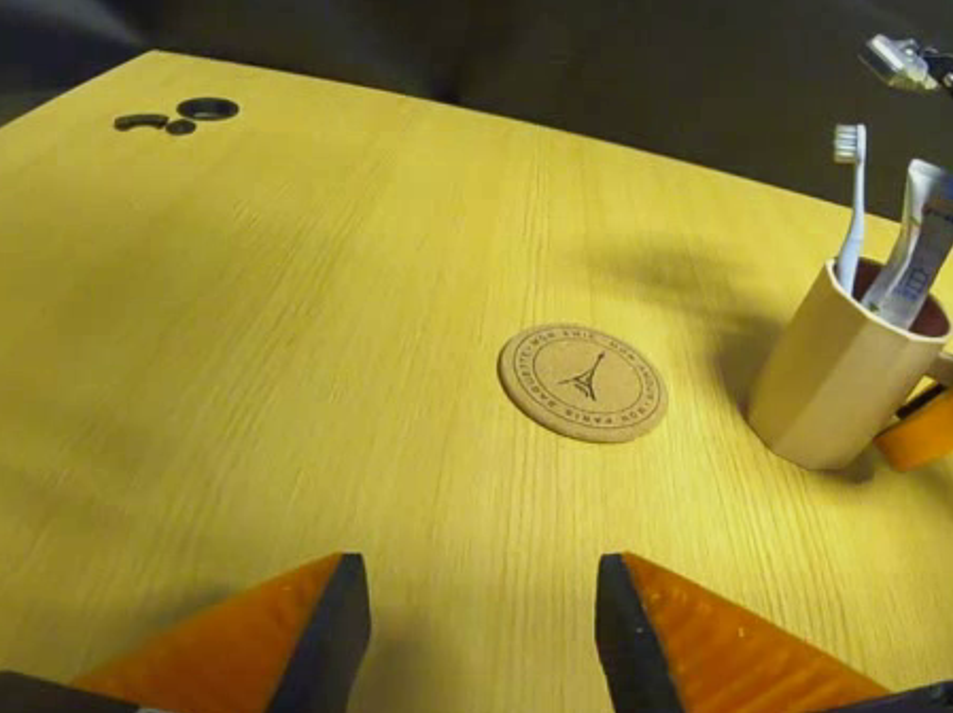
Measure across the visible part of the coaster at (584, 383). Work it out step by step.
True size: about 9.1 cm
Edge pixels: (501, 347), (660, 418)
Size in the image = sqrt((660 - 501)^2 + (418 - 347)^2) = 174 px
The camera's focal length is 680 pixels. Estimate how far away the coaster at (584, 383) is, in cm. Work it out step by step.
Depth = focal length * true size / size in the image = 680 * 9.1 / 174 = 35.6 cm
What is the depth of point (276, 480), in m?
0.24
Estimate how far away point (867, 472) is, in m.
0.32
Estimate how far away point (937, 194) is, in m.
0.28
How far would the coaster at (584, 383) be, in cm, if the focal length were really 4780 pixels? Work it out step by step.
Depth = focal length * true size / size in the image = 4780 * 9.1 / 174 = 250.0 cm
